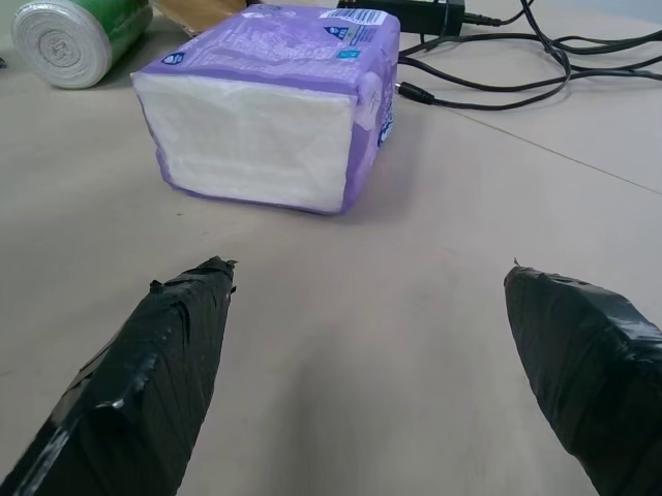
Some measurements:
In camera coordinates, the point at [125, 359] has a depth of 0.060 meters.
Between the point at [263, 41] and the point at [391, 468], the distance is 0.181 meters.
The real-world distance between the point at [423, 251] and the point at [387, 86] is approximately 0.085 meters.
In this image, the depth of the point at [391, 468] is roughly 0.114 meters.
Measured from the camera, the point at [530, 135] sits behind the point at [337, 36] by 0.051 meters.
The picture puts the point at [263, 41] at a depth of 0.187 meters.
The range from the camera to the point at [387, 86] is 0.197 meters.
